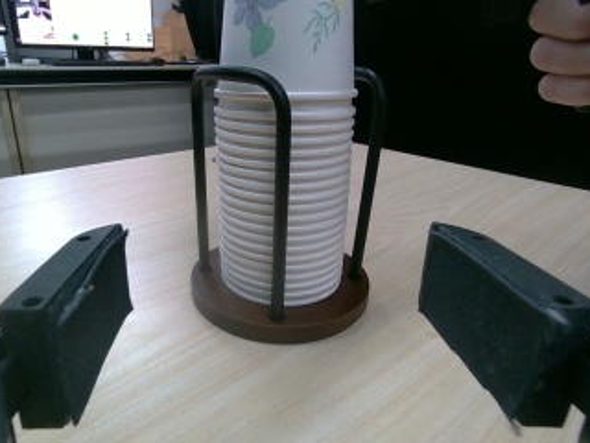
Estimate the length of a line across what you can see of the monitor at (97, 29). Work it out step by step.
True span ≈ 56.3 cm
Endpoints: (11, 29), (152, 29)
Apparent span = 152 - 11 = 141 px
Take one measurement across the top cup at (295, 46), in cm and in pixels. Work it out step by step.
True span ≈ 6.1 cm
Endpoints: (222, 46), (353, 46)
Apparent span = 353 - 222 = 131 px
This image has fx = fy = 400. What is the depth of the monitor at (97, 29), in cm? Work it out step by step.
Distance = focal length · true span / apparent span = 400 · 56.3 / 141 = 159.7 cm
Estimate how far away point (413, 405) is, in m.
0.169
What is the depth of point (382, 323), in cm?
22.0
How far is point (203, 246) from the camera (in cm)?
24.5
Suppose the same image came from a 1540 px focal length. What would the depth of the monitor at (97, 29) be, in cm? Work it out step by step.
Distance = focal length · true span / apparent span = 1540 · 56.3 / 141 = 614.9 cm
